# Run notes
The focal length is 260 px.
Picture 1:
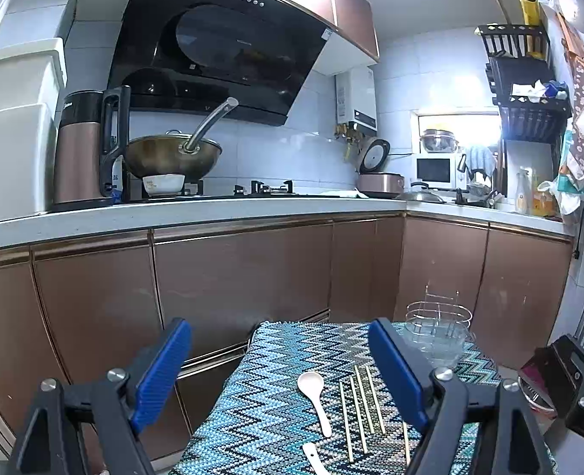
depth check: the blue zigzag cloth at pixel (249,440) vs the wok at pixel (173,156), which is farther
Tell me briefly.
Farther: the wok
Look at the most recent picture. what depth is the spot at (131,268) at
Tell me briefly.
Somewhere near 17.4 inches.
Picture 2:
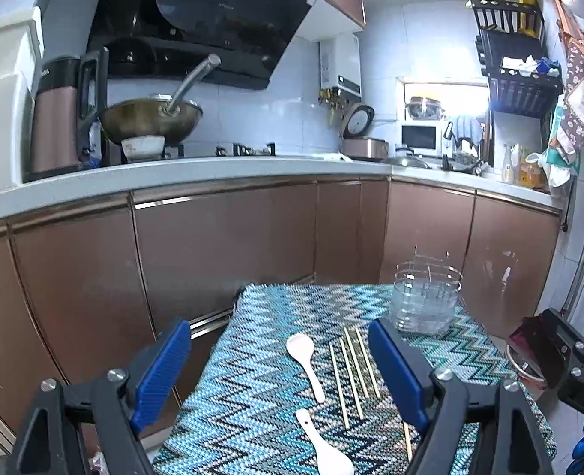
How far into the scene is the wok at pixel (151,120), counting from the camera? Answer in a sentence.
The wok at pixel (151,120) sits about 22.1 inches away.
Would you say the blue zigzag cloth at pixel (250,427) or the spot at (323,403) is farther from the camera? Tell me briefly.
Farther: the spot at (323,403)
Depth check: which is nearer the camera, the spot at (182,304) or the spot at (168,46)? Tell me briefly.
the spot at (182,304)
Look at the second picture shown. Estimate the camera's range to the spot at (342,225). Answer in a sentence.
I'd say 38.9 inches.
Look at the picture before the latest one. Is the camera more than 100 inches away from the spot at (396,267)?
No.
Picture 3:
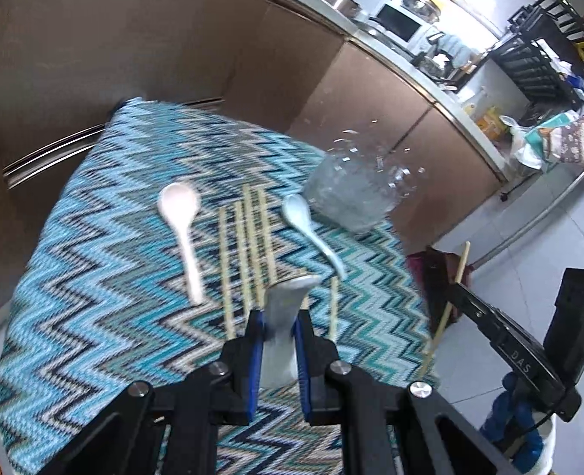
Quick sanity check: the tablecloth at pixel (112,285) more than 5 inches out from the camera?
Yes.
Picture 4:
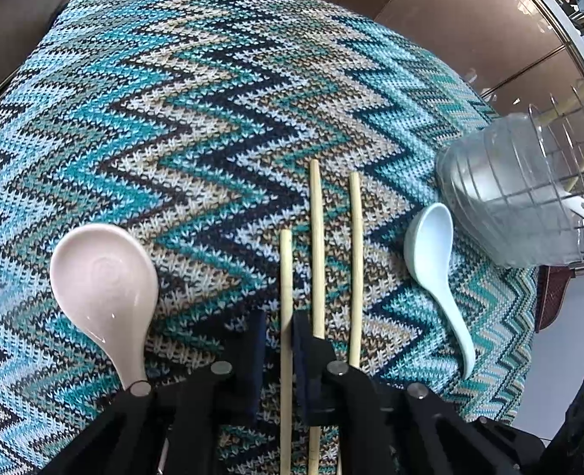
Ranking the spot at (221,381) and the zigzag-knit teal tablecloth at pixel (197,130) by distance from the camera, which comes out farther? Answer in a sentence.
That's the zigzag-knit teal tablecloth at pixel (197,130).
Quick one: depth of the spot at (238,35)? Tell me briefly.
Close to 5.6 inches.
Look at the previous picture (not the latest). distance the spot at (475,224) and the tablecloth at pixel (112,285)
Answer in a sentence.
It's about 45.7 inches.
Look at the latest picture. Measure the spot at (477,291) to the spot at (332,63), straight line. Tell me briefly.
About 8.3 inches apart.
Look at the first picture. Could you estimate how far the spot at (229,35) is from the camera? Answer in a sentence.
The spot at (229,35) sits about 28.3 inches away.
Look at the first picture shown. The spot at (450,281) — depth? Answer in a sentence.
Its depth is about 43.0 inches.
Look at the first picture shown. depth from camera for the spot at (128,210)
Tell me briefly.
Depth: 16.7 inches.
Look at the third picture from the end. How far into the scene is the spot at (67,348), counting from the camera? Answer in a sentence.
The camera is 13.8 inches from the spot at (67,348).
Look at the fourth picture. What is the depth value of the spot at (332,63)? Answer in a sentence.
It's about 6.4 inches away.
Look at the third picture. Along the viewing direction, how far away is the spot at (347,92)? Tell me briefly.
39.3 inches, roughly.
